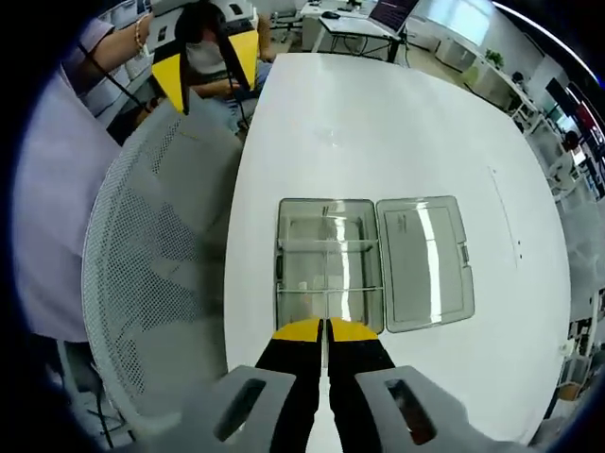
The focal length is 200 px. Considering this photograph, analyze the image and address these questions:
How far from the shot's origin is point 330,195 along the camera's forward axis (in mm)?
293

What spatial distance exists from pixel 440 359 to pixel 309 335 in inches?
11.03

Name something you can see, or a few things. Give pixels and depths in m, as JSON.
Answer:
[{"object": "white worktop", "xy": [378, 123], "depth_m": 0.360}]

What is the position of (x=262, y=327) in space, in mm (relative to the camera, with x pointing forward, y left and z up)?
(227, 71, -123)

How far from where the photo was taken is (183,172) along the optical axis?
8.94 inches

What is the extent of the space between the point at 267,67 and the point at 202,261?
94.0 centimetres

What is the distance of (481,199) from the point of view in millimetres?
321

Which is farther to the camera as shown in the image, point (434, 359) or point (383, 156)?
point (383, 156)

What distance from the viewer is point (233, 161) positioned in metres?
0.311

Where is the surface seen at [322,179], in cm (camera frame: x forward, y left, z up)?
(30.2, -0.8, 7.9)

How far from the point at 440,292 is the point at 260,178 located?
0.986 ft

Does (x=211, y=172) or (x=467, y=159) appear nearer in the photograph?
(x=211, y=172)

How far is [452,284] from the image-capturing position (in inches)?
7.77

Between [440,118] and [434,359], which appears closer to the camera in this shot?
[434,359]

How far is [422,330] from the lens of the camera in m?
0.234

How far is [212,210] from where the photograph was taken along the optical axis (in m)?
0.283

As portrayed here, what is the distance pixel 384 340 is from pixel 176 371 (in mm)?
274

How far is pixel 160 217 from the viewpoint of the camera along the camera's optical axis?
20.1cm
